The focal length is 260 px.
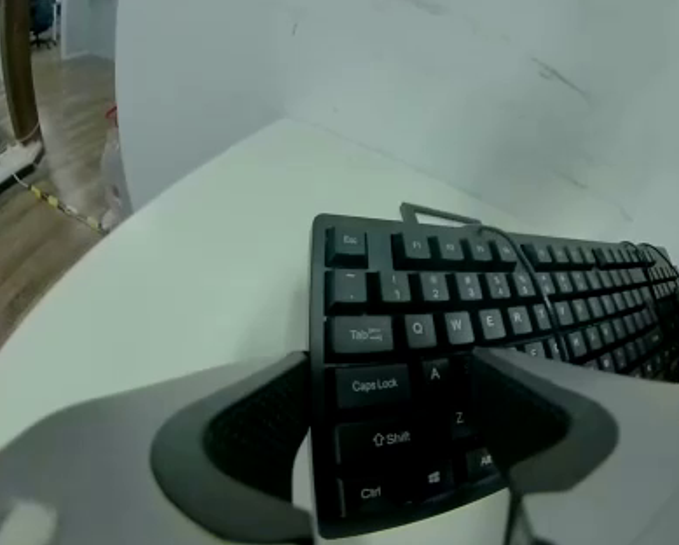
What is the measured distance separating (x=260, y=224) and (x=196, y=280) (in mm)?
96

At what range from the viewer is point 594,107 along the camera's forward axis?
27.9 centimetres

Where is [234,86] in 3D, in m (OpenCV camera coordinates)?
(-0.238, -0.377, 0.467)

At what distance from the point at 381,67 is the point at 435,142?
0.174 meters

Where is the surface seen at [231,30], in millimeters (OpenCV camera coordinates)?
(-241, -457, 384)

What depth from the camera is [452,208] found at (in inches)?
17.08

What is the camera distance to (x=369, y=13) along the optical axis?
0.309 metres

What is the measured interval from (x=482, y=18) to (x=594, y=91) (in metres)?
0.252

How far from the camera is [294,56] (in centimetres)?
39.6

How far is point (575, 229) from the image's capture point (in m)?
0.462

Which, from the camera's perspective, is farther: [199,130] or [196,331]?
[199,130]

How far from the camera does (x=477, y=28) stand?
274mm

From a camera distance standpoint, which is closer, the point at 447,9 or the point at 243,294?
the point at 243,294

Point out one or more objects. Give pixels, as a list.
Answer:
- keyboard (538, 292)

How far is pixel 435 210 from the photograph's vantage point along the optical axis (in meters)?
0.381

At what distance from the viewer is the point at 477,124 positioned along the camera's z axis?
1.272 ft

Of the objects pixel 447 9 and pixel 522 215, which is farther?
pixel 522 215

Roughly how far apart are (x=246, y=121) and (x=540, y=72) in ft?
1.956
